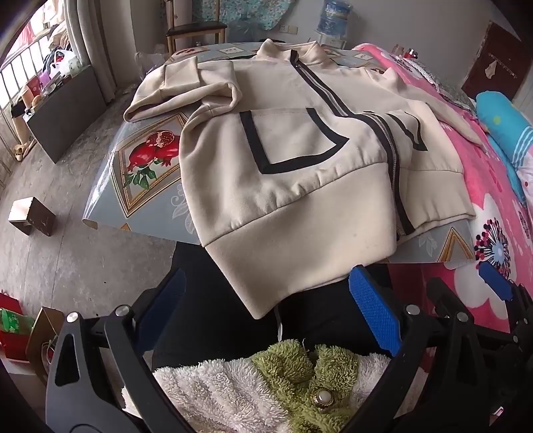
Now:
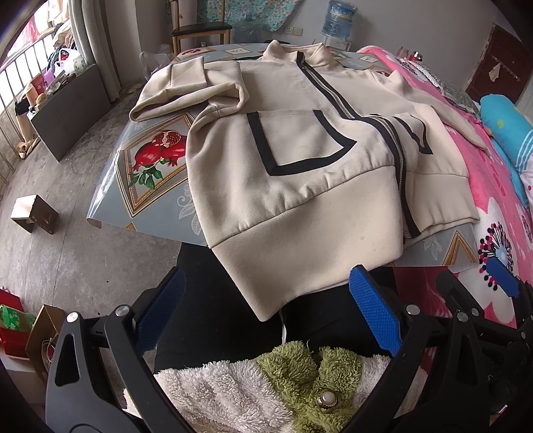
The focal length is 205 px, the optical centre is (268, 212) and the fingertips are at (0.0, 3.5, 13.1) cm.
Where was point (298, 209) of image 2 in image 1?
[290, 207]
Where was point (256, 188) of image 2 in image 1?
[248, 186]
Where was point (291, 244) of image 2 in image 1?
[284, 242]
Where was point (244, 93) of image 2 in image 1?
[237, 92]
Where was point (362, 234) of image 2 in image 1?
[354, 231]
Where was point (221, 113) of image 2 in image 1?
[214, 112]
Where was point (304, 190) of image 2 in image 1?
[296, 188]
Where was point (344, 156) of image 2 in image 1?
[337, 154]
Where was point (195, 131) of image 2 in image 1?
[188, 131]
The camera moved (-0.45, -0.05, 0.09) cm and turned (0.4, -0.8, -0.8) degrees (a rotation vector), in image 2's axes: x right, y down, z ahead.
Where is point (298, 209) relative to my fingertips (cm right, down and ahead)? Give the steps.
In image 1: (290, 207)
Lens distortion: small
Corrected for the turn = (290, 207) rotated by (-0.4, 0.8, 0.8) degrees = (293, 209)
Parallax in x = 293 - 298 = -5 px, too small to triangulate
Depth ≈ 18.9 cm
Right of the camera = (x - centre x) * depth / focal length = (298 - 268) * 18.9 / 205 = 2.8 cm
Down from the camera = (y - centre y) * depth / focal length = (209 - 212) * 18.9 / 205 = -0.3 cm
Offset = (right, down, depth) - fingertips = (2.8, -0.3, 18.9) - (0.0, 3.5, 13.1) = (2.8, -3.8, 5.8) cm
If I closed now, would that point be between the fingertips? no
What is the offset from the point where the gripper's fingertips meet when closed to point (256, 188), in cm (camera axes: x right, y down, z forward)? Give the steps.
In image 1: (248, 186)
Lens distortion: small
Corrected for the turn = (248, 186) rotated by (-0.4, 0.8, 0.8) degrees = (251, 187)
Parallax in x = 251 - 256 = -5 px, too small to triangulate
Depth ≈ 19.7 cm
Right of the camera = (x - centre x) * depth / focal length = (256 - 268) * 19.7 / 205 = -1.2 cm
Down from the camera = (y - centre y) * depth / focal length = (188 - 212) * 19.7 / 205 = -2.3 cm
Offset = (right, down, depth) - fingertips = (-1.2, -2.3, 19.7) - (0.0, 3.5, 13.1) = (-1.2, -5.8, 6.6) cm
If I closed now, would that point be between the fingertips? no
